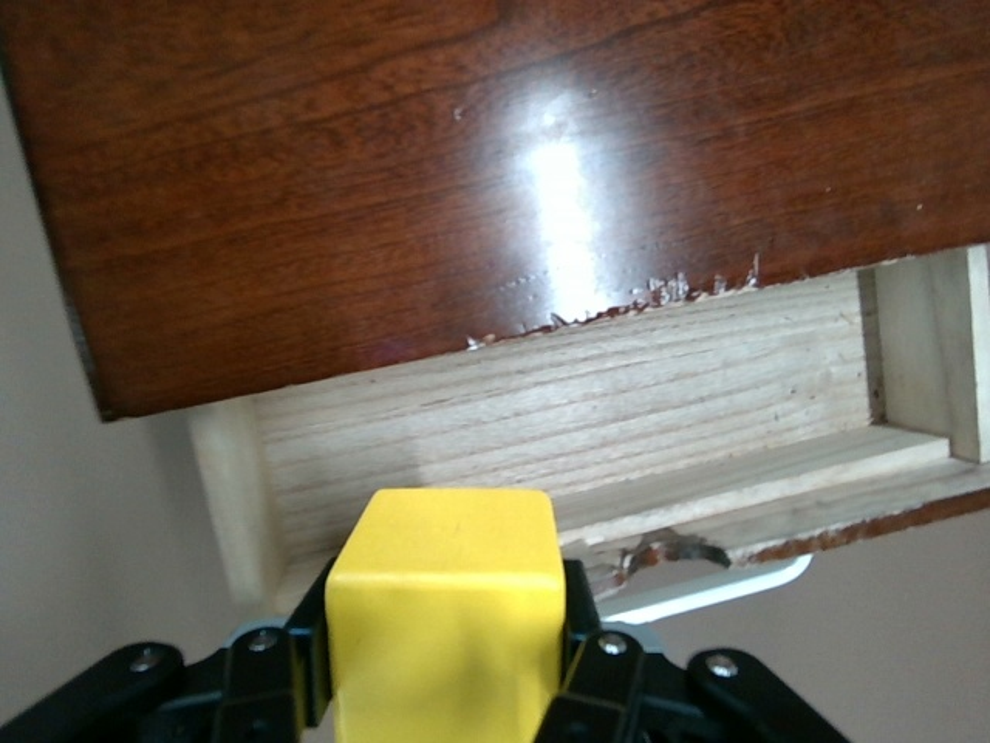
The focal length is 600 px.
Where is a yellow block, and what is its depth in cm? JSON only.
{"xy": [444, 584], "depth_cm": 12.4}
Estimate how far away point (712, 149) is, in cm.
19.0
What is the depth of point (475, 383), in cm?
27.1
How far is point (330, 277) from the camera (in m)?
0.175
